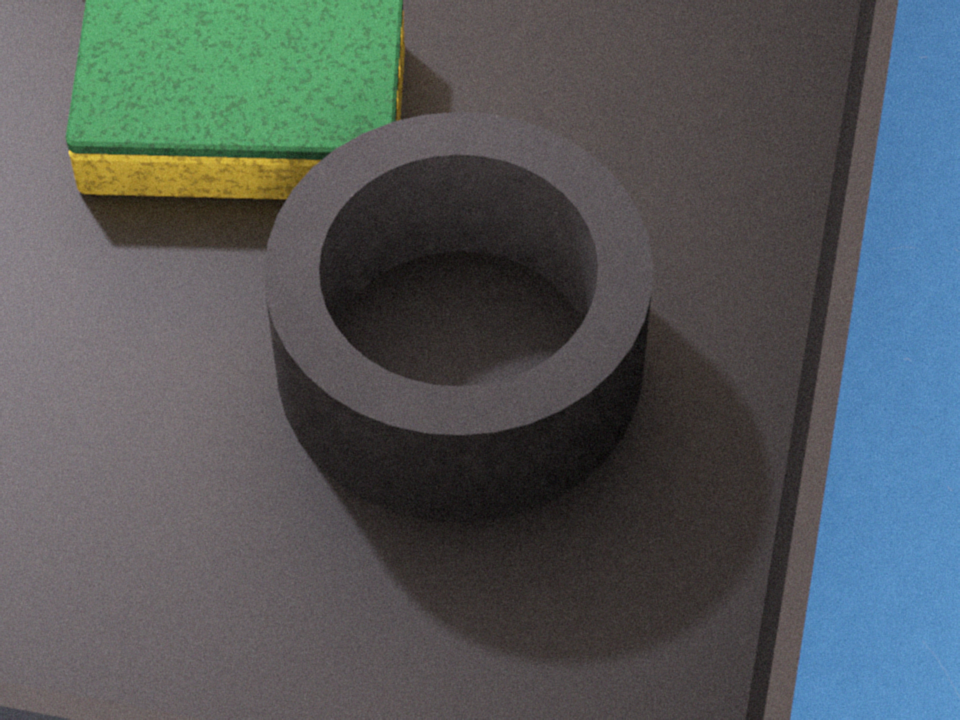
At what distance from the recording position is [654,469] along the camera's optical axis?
710mm

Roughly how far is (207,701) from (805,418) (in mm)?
193

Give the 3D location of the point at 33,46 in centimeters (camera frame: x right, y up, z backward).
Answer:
(-13.9, 9.8, -79.1)

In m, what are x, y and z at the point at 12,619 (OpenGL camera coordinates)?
(-0.127, -0.070, -0.686)

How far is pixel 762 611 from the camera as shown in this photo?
0.687 meters

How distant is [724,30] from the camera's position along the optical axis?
794mm

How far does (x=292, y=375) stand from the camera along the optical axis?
0.683m

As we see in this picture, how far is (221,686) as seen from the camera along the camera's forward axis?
676 mm

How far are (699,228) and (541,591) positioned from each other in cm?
13.0

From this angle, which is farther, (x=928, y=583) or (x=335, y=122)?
(x=335, y=122)

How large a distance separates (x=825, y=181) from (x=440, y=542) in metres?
0.168

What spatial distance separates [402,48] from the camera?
0.774 m

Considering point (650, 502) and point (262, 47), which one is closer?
point (650, 502)

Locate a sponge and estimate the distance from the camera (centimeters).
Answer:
(227, 92), 74.7 centimeters

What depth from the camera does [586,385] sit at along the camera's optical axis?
2.194 ft

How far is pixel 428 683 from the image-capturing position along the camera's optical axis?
67.6cm

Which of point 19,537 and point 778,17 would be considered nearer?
point 19,537

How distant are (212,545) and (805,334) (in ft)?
0.596
